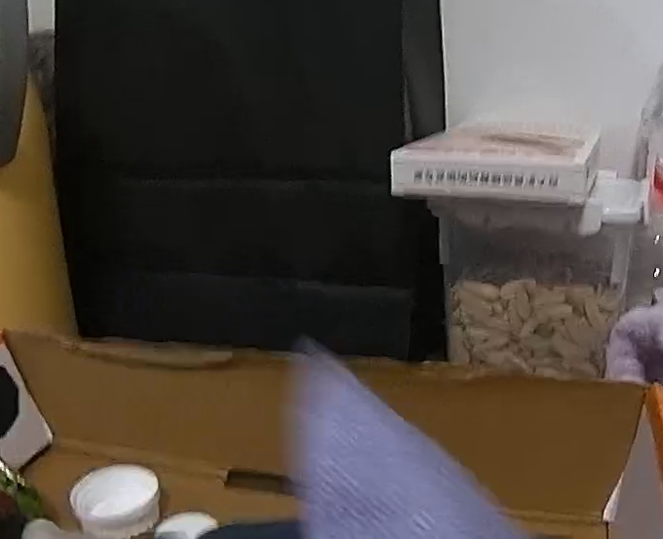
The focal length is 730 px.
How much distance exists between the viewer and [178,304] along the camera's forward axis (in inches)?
18.72

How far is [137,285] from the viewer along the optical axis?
1.590 feet

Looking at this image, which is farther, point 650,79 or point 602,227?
point 650,79

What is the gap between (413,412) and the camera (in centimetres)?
29.7

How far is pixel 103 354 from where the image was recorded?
340 millimetres

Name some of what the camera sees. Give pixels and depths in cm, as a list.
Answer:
- open cardboard box (563,423): 27.8 cm

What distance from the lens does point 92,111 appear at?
471 mm

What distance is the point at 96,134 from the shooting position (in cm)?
47.4

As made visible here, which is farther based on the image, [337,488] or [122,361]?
[122,361]

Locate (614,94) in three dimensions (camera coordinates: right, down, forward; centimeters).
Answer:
(18.8, -12.3, 45.6)

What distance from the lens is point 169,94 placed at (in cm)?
44.8

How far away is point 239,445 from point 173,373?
0.046 m

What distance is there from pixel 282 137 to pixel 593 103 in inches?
8.31

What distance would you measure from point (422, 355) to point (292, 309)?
8.4cm

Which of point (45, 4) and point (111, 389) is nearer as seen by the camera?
point (111, 389)

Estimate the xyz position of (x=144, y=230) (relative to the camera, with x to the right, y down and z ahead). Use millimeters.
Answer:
(-124, -28, 474)

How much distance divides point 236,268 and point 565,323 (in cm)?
20.4

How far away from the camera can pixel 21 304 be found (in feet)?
1.263
